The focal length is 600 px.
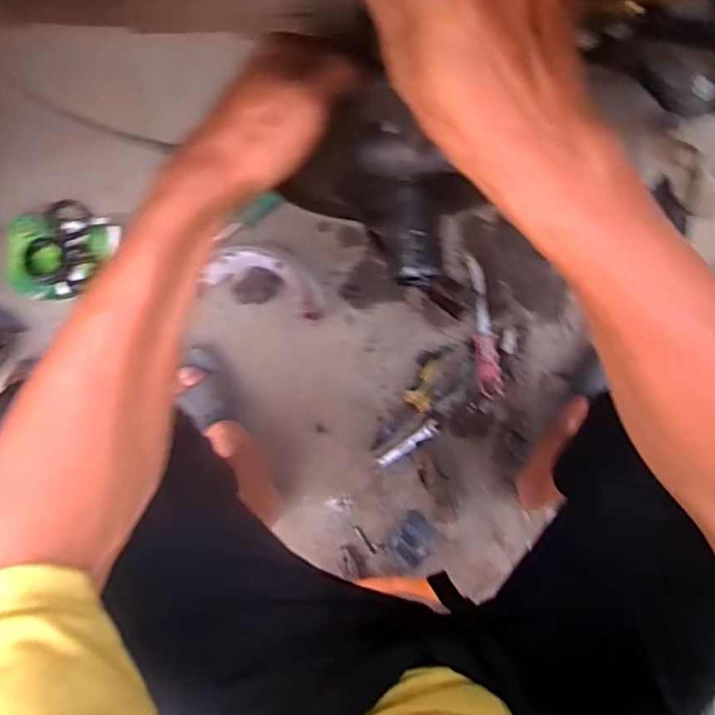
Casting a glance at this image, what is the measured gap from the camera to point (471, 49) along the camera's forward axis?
0.25m

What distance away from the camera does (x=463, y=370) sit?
888 millimetres

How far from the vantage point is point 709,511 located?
0.33 metres

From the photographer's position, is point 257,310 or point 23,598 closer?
point 23,598

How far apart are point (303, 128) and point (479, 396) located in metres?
0.62

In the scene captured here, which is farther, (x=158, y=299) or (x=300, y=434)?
(x=300, y=434)

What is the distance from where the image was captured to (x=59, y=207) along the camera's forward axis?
0.88 meters

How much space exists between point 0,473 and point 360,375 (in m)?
0.62

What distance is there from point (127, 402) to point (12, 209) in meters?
0.77

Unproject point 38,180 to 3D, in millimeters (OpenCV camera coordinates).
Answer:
(-501, -278, 935)

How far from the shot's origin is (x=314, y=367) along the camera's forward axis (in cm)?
88.4

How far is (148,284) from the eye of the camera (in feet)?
1.05

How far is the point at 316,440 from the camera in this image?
881mm

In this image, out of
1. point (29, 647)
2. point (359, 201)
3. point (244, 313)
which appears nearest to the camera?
point (29, 647)

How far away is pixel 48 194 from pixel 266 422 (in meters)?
0.51

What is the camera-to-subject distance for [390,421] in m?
0.89

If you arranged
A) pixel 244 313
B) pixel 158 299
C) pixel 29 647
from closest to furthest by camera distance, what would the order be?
pixel 29 647
pixel 158 299
pixel 244 313

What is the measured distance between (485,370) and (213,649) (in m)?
0.55

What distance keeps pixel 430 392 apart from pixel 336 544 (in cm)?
26.1

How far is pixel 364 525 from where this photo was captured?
87.8cm

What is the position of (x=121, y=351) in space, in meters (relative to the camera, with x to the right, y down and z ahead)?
(-0.127, -0.003, 0.320)

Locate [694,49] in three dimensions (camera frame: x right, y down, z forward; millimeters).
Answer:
(432, -394, 775)

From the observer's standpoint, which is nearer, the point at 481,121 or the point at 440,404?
the point at 481,121
